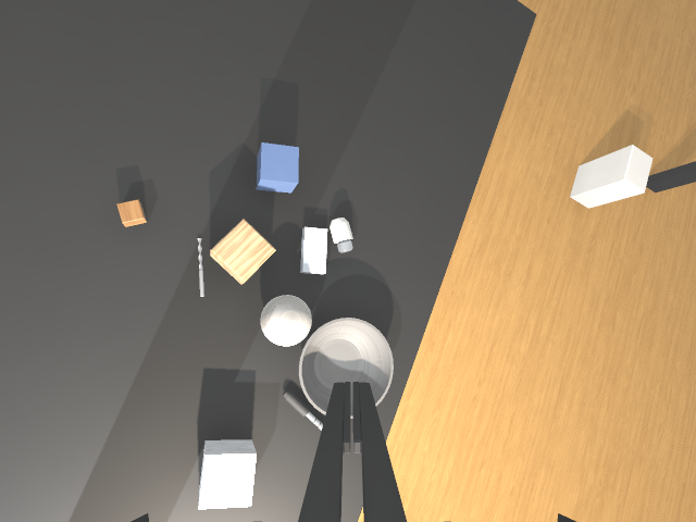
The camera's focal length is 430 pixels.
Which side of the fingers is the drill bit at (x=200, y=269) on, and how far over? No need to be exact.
17 cm left
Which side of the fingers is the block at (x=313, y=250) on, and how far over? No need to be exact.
4 cm left
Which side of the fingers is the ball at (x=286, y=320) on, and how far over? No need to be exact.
7 cm left
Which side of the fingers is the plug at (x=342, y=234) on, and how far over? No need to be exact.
1 cm left
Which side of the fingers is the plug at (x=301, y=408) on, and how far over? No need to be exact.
6 cm left
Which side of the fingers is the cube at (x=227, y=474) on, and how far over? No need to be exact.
12 cm left
